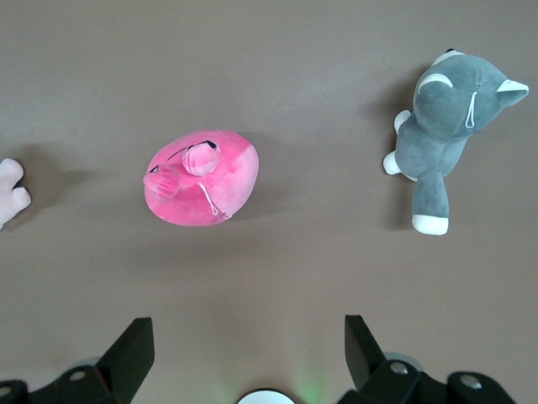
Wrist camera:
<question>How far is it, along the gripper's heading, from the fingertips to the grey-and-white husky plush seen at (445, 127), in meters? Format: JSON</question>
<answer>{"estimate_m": 0.299}</answer>
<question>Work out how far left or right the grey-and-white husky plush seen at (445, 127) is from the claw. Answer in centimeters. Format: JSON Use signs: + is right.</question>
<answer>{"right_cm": 25.6}</answer>
